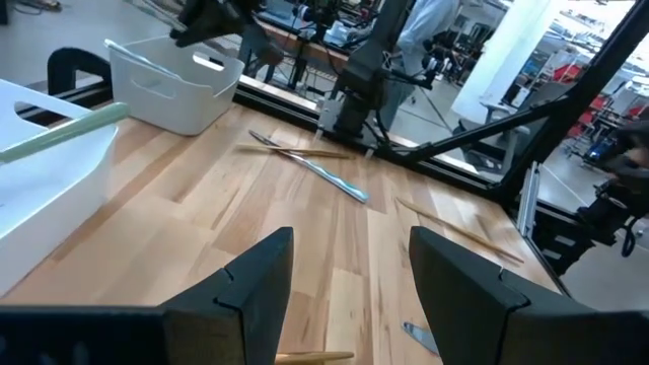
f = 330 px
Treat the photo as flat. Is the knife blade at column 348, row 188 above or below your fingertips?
above
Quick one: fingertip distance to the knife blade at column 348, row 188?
39.6 centimeters
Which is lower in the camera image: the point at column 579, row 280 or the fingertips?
the point at column 579, row 280
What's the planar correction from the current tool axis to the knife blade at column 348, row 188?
right: 2.2 centimeters, down: 12.1 centimeters
